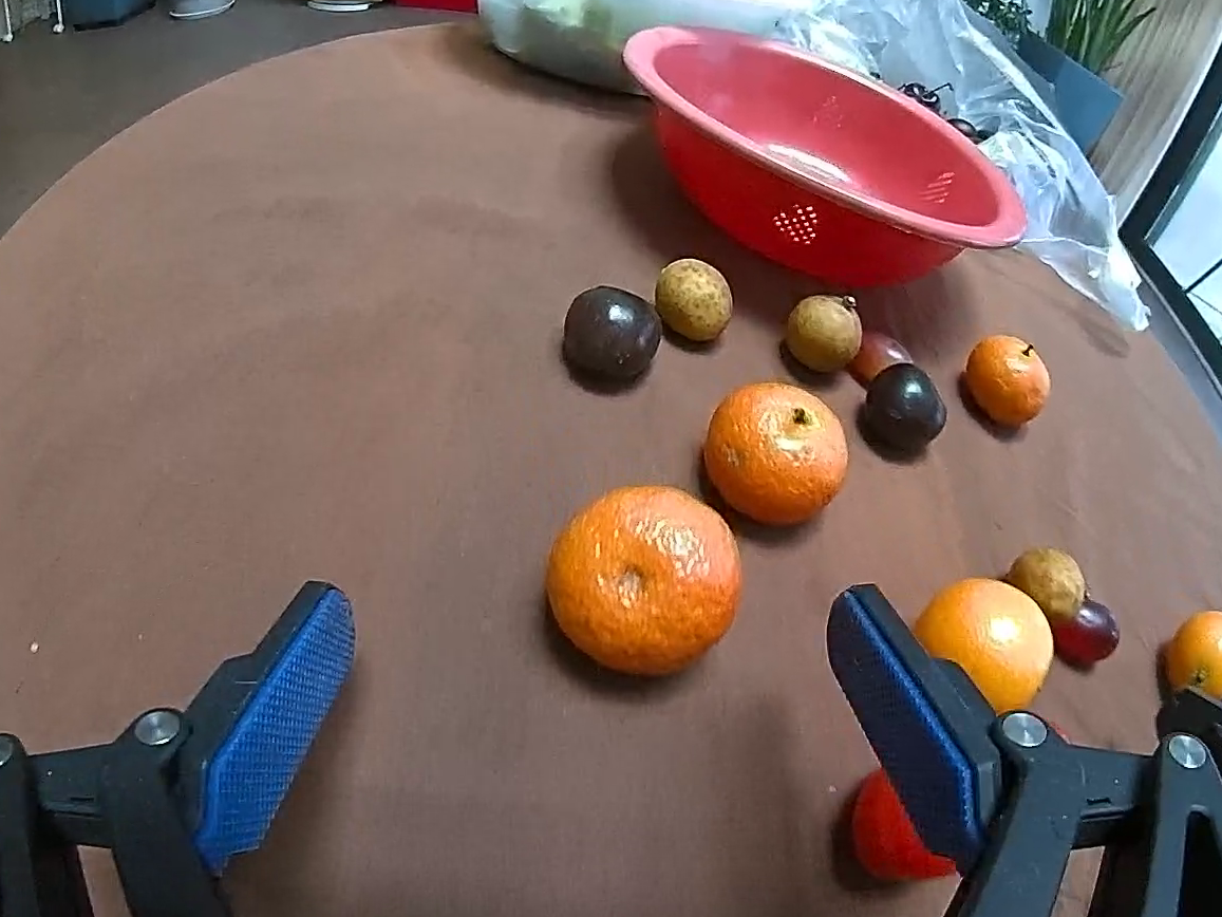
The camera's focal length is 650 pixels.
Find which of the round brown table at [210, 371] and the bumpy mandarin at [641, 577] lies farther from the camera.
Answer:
the round brown table
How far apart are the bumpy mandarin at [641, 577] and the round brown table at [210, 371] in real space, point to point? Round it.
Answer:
14 centimetres
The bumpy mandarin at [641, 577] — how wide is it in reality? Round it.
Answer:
4 centimetres
